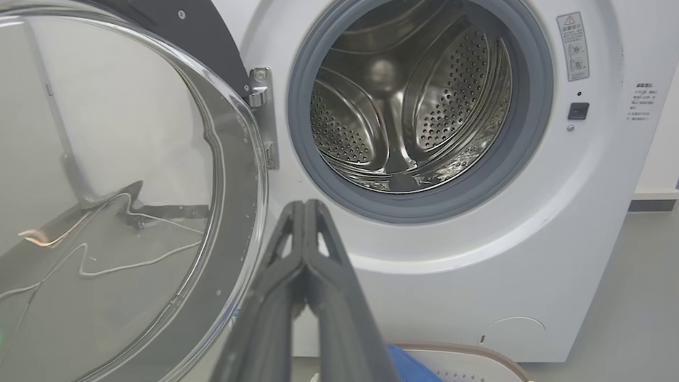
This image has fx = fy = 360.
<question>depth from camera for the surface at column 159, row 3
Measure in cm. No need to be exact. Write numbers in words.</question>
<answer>Twenty-nine centimetres.</answer>
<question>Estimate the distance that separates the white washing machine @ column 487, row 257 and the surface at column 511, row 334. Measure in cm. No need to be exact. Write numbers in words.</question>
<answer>Eighteen centimetres.</answer>
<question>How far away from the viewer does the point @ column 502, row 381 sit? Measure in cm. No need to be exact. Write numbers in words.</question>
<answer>Fifty-two centimetres.</answer>
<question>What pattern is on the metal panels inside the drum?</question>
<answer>The metal panels have clusters of small round holes.</answer>
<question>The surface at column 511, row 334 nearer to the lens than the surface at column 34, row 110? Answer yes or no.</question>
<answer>No.</answer>
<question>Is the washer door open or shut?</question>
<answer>Wide open</answer>
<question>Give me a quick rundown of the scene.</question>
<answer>A dark gripper is pointed at a white front-loading washing machine. Below it, at the bottom edge of the view, there's a light-coloured container with something blue beside or in it. The floor is grey.</answer>
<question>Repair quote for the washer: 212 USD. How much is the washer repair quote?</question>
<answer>The repair quote is 212 USD.</answer>
